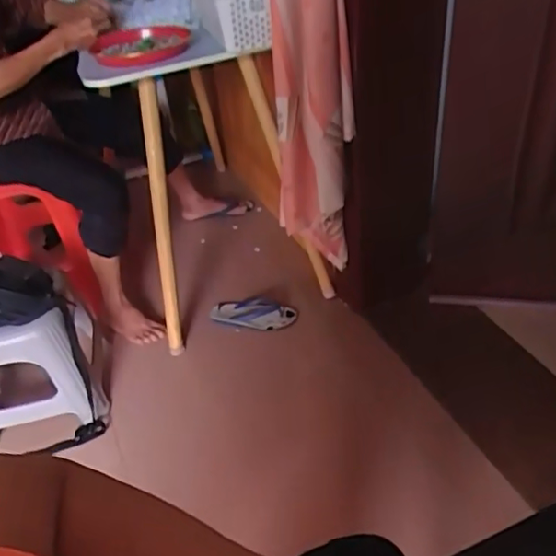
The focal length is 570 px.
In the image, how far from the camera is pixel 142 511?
1.047ft

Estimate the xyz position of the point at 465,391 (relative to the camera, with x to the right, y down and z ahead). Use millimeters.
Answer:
(540, 328, 1654)

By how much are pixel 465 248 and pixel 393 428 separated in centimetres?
50.4

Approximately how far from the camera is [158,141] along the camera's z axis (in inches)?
49.87

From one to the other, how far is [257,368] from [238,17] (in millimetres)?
877

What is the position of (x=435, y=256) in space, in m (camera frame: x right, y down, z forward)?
(0.421, -0.058, 1.528)

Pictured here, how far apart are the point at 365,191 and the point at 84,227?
680 mm

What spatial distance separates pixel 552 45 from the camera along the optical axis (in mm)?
1078

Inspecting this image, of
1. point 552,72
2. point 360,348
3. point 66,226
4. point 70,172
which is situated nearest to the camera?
point 552,72

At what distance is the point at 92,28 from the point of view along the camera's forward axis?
1237 millimetres

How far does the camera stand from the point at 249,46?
1.14m

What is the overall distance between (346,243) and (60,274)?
693 mm

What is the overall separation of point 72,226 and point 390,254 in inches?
31.96

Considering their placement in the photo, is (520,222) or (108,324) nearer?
(520,222)

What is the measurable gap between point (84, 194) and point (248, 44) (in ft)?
1.66

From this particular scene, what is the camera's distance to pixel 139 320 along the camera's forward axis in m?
1.53

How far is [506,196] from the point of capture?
4.581 feet

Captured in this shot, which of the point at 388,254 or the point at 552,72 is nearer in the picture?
the point at 552,72

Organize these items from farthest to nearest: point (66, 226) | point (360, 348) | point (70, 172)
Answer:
point (360, 348)
point (66, 226)
point (70, 172)

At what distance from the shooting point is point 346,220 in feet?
4.48

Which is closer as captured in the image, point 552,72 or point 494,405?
point 552,72

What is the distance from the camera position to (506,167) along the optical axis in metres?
1.35

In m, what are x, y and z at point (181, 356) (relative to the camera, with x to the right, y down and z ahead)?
(-0.258, 0.211, 1.535)
